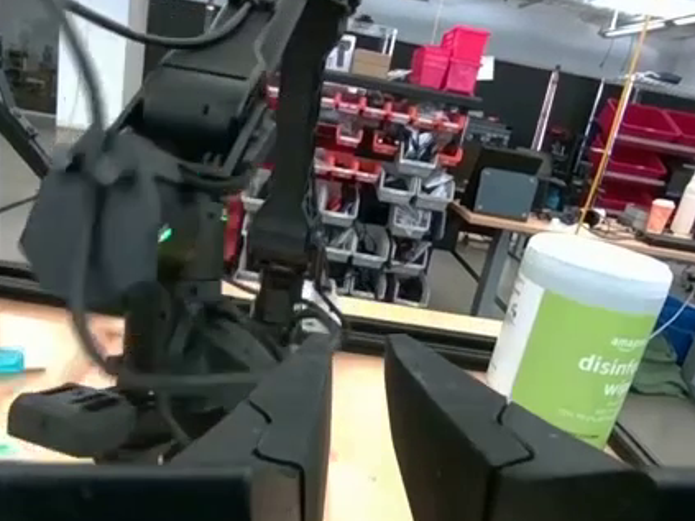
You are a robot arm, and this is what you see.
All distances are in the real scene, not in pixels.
Q: Any idea how far the spot at (191, 189) is from the spot at (84, 179)?
A: Best guess: 0.058 m.
Q: What's farther from the viewpoint: the spot at (257, 306) or the spot at (84, 179)?
A: The spot at (257, 306), it's more distant.
Q: Determine the distance from the spot at (283, 176) to the spot at (549, 199).
A: It's about 2.152 m.
Q: So how far away from us is the spot at (63, 207) in this picture?
A: That's 0.219 m.
Q: depth of the spot at (283, 176)
A: It's roughly 0.555 m from the lens.
Q: Tell me the distance between the camera and the spot at (549, 199).
A: 2.466 m or so.
